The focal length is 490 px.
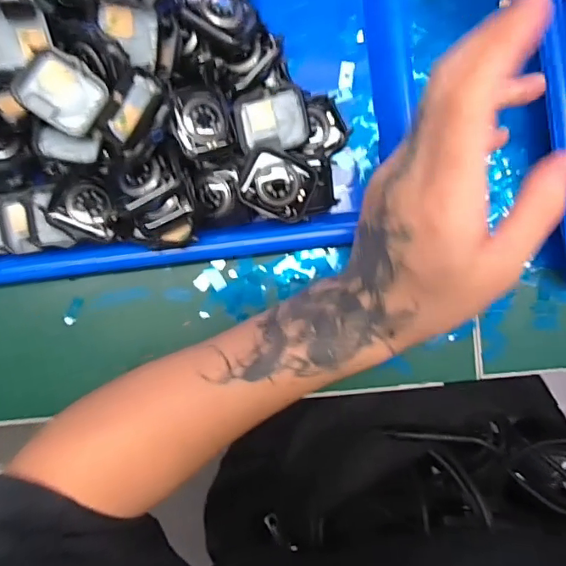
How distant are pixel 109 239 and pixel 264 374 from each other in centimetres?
12.5

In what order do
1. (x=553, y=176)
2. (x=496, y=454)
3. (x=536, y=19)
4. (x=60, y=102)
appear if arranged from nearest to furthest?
1. (x=536, y=19)
2. (x=553, y=176)
3. (x=60, y=102)
4. (x=496, y=454)

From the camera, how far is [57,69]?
273mm

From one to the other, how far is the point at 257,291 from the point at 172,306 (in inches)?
2.22

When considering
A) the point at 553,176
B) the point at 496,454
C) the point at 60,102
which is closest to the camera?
the point at 553,176

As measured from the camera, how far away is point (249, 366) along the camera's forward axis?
25.3cm

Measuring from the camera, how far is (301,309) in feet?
0.859

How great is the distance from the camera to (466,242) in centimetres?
20.4

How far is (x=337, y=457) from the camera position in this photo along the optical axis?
0.374m

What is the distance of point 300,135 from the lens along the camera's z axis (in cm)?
29.6

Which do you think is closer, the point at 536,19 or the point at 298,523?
the point at 536,19

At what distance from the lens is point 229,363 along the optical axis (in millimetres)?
259

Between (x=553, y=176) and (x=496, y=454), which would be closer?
(x=553, y=176)

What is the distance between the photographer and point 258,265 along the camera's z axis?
317mm

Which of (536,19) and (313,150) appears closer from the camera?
(536,19)

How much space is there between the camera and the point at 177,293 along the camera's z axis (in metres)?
0.320

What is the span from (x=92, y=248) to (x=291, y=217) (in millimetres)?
119

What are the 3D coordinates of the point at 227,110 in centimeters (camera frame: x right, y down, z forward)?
(-3.3, -10.3, 29.5)

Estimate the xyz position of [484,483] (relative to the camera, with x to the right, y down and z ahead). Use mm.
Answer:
(153, 152, 374)

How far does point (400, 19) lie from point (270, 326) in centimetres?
19.1

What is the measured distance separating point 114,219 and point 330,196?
130 mm

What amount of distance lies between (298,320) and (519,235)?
4.38 inches

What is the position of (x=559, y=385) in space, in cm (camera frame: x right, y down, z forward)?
(47.4, 17.6, 84.3)
